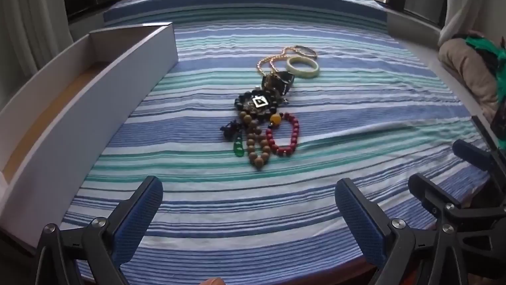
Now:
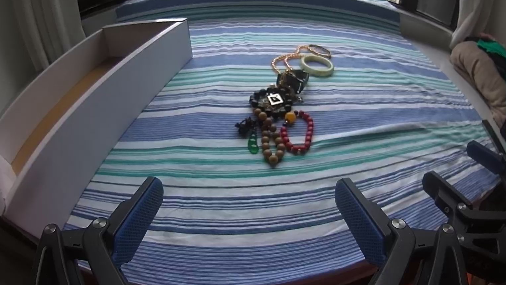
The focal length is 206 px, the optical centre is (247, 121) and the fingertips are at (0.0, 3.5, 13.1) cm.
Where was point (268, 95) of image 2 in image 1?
[253, 97]
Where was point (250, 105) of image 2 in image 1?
[235, 108]
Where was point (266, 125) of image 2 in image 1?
[251, 128]
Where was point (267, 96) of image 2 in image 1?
[252, 99]
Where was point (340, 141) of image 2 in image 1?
[326, 142]
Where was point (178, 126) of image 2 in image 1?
[164, 130]
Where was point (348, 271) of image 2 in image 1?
[338, 271]
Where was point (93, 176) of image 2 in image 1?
[83, 182]
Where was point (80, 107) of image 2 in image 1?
[67, 113]
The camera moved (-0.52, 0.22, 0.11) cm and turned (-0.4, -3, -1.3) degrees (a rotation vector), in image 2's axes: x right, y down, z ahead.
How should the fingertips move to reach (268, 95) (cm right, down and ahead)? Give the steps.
Same point in image 1: (253, 97)
Lens distortion: small
Corrected for the turn = (253, 97) rotated by (0.4, 3, 1.3) degrees = (264, 96)
Parallax in x = 264 - 268 = -4 px, too small to triangulate
Depth ≈ 34.6 cm
Right of the camera = (x - centre x) · depth / focal length = (268 - 247) · 34.6 / 206 = 3.5 cm
Down from the camera = (y - centre y) · depth / focal length = (95 - 121) · 34.6 / 206 = -4.4 cm
Offset = (right, down, depth) - fingertips = (3.5, -4.4, 34.6) - (0.0, 3.5, 13.1) = (3.5, -7.9, 21.5) cm
Between the fingers? no
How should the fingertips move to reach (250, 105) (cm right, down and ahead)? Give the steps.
Same point in image 1: (235, 108)
Lens distortion: small
Corrected for the turn = (235, 108) rotated by (0.4, 3, 1.3) degrees = (246, 106)
Parallax in x = 246 - 250 = -4 px, too small to triangulate
Depth ≈ 34.4 cm
Right of the camera = (x - centre x) · depth / focal length = (250 - 247) · 34.4 / 206 = 0.5 cm
Down from the camera = (y - centre y) · depth / focal length = (105 - 121) · 34.4 / 206 = -2.7 cm
Offset = (right, down, depth) - fingertips = (0.5, -2.7, 34.4) - (0.0, 3.5, 13.1) = (0.5, -6.2, 21.3) cm
Between the fingers? no
